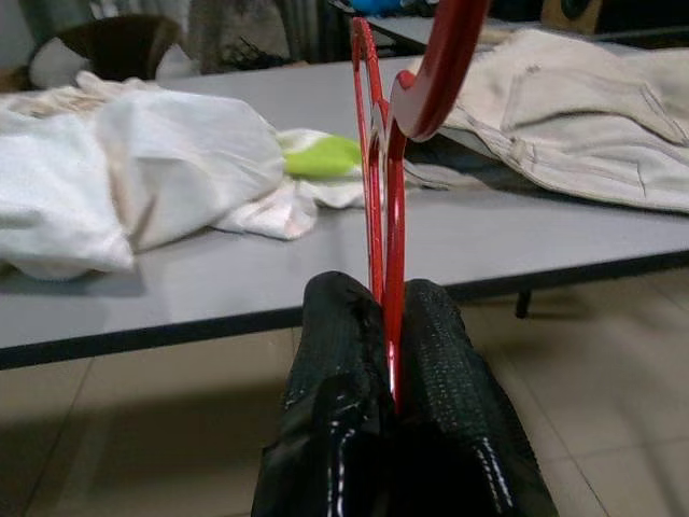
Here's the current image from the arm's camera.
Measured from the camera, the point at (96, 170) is 28 cm away.
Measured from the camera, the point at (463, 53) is 5 cm away.
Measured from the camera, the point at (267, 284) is 26 cm away.
